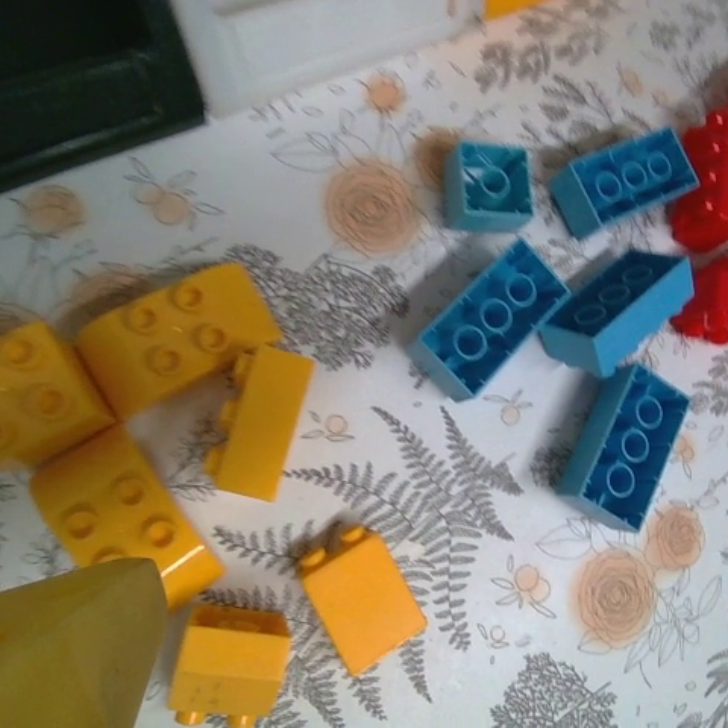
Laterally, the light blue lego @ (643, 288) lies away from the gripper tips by 8 cm right.
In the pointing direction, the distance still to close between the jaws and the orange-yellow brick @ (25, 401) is 7 cm.
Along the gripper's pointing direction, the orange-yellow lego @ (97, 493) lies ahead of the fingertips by 8 cm.
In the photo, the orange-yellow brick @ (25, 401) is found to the left of the gripper.
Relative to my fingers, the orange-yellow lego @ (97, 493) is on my left.
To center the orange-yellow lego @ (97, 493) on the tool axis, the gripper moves 11 cm left and 4 cm down.
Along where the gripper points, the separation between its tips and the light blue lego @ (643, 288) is 17 cm.
